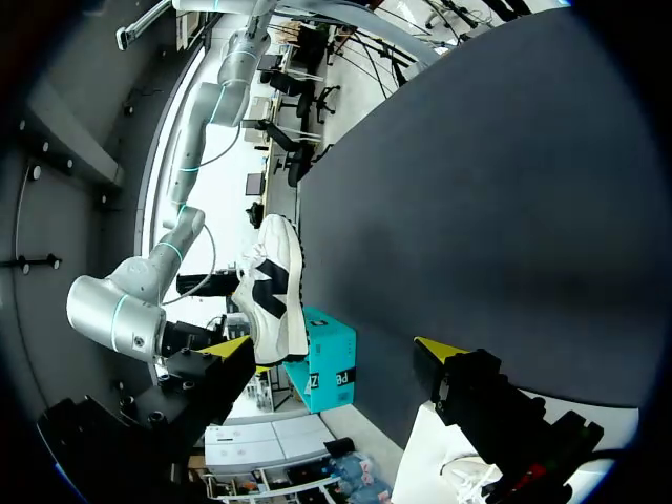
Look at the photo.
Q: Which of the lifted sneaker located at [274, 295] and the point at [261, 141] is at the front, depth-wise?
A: The lifted sneaker located at [274, 295]
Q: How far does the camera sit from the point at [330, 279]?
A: Approx. 84.3 cm
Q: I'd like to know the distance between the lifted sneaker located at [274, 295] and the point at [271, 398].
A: Approx. 354.2 cm
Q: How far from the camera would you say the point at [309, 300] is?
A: Approx. 106.0 cm
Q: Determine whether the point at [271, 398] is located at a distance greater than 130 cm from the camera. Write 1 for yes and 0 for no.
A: 1
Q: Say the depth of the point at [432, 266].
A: Approx. 41.3 cm
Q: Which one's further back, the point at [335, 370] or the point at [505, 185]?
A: The point at [335, 370]
